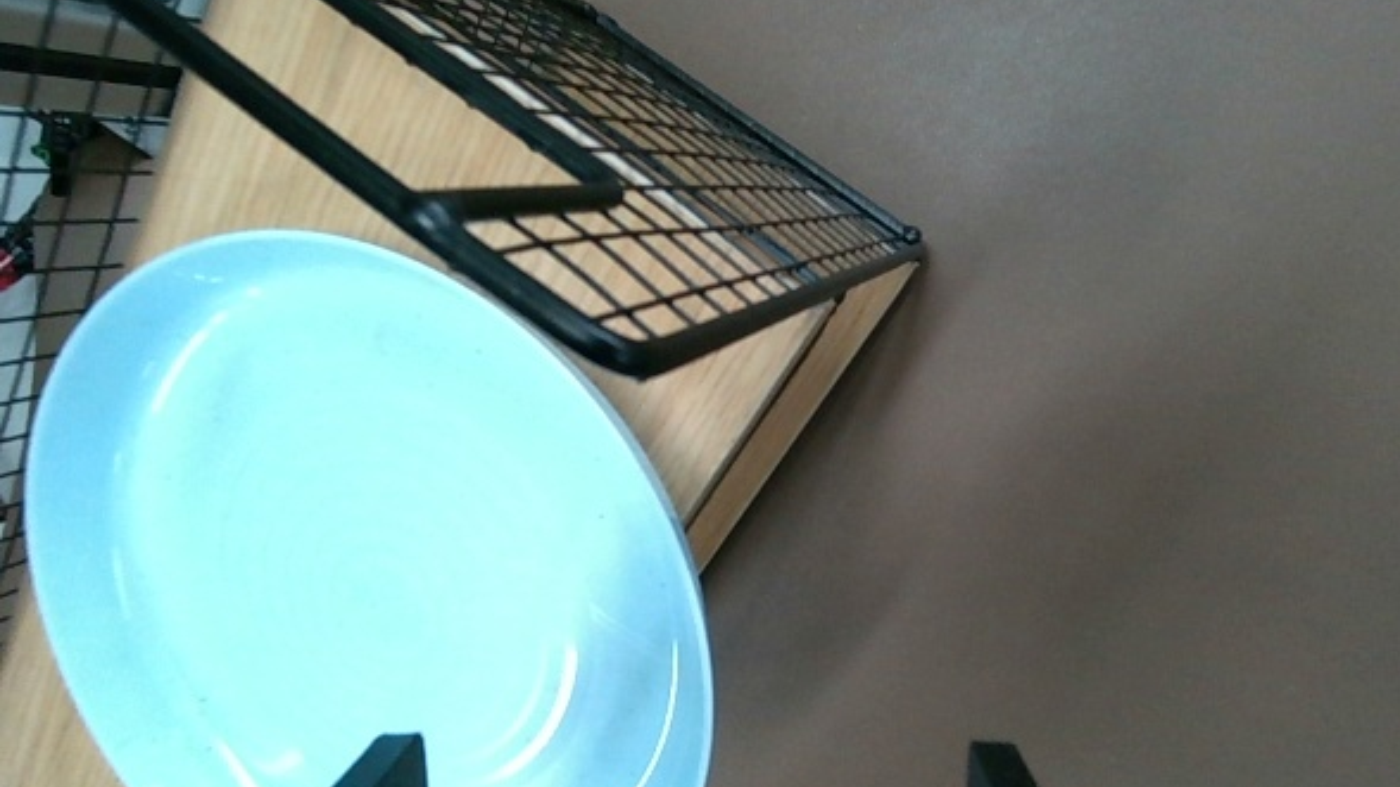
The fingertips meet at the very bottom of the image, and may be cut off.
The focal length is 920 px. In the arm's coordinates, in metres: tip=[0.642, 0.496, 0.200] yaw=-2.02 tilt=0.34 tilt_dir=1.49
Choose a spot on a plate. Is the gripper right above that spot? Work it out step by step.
Plate: at (336, 512)
Where the gripper would land: (899, 462)
Offset right in the image ≈ -0.110 m
Offset up in the image ≈ 0.024 m (measured in the arm's xy plane; from this camera angle, the point appears below the landing spot)
Image right, in the arm's axes = (cos(yaw), sin(yaw)) = (cos(-2.02), sin(-2.02)) = (-0.434, -0.901)
Image up, in the arm's axes = (-sin(yaw), cos(yaw)) = (0.901, -0.434)
Move = offset right × image right + offset up × image up = -0.110 × (-0.434, -0.901) + 0.024 × (0.901, -0.434) = (0.069, 0.089) m
Goal = tip + move = (0.642, 0.496) + (0.069, 0.089) = (0.711, 0.585) m
Length of the move = √(0.069² + 0.089²) = 0.113 m
Lined up (within 0.02 m)? 0.113 ≥ 0.02, so no
